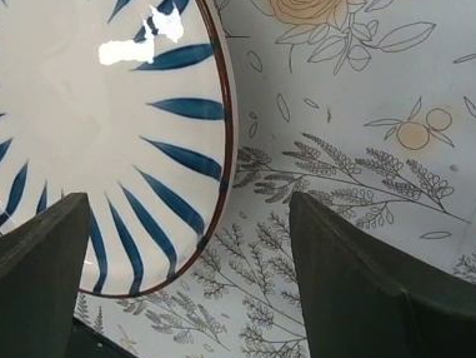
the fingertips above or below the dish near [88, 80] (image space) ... below
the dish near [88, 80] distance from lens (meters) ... 0.224
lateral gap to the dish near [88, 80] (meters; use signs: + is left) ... 0.047
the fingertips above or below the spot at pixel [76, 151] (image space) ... below
